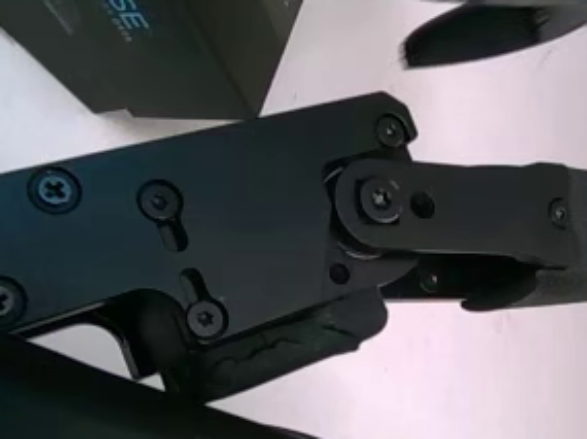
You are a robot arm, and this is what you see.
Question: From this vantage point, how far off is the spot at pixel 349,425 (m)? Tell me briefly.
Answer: It's about 0.368 meters away.

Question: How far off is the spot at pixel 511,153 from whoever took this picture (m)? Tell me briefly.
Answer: Roughly 0.564 meters from the viewpoint.

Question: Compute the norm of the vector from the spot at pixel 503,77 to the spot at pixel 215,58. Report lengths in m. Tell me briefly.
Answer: The distance is about 0.377 meters.

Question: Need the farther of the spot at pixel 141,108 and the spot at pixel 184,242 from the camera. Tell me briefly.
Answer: The spot at pixel 141,108.

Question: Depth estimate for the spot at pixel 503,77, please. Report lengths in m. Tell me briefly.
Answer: Depth: 0.558 meters.

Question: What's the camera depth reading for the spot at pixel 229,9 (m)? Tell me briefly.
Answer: Its depth is about 0.226 meters.

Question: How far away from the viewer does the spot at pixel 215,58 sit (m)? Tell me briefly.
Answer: It's 0.224 meters away.

